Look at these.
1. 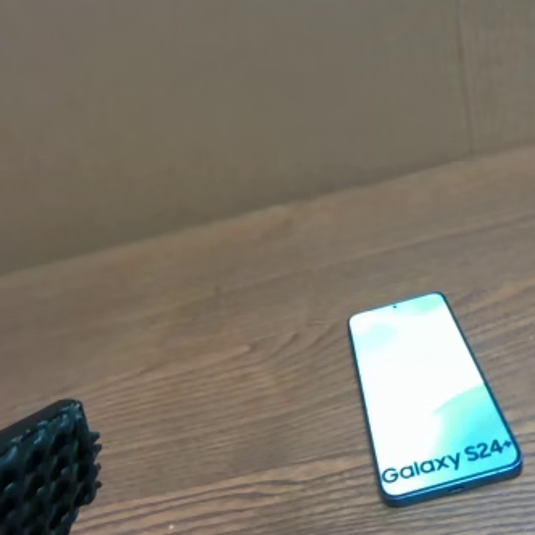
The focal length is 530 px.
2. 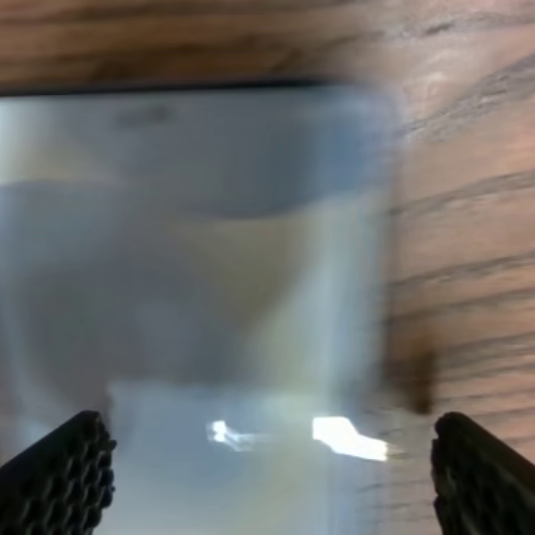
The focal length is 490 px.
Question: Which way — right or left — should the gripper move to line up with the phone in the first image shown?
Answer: right

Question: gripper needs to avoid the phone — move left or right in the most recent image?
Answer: right

